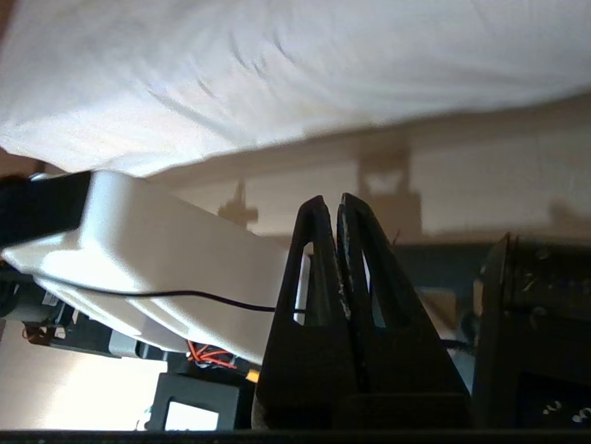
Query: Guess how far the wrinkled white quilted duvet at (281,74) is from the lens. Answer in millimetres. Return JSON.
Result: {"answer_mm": 683}
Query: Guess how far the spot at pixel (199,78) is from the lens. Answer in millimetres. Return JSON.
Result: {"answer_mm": 738}
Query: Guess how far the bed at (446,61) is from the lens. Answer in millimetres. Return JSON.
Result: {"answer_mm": 594}
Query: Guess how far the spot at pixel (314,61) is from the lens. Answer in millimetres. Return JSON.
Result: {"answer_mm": 648}
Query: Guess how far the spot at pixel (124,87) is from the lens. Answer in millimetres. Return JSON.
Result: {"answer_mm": 820}
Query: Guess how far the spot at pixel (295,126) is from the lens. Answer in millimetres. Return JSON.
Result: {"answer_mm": 820}
